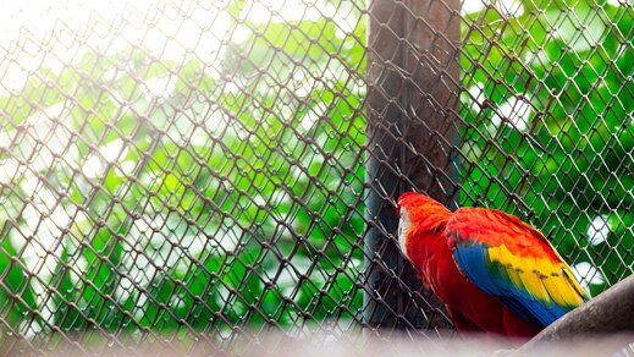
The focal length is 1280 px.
| camera-to-colorful parrot at 486,268 distance | 2.47 m |
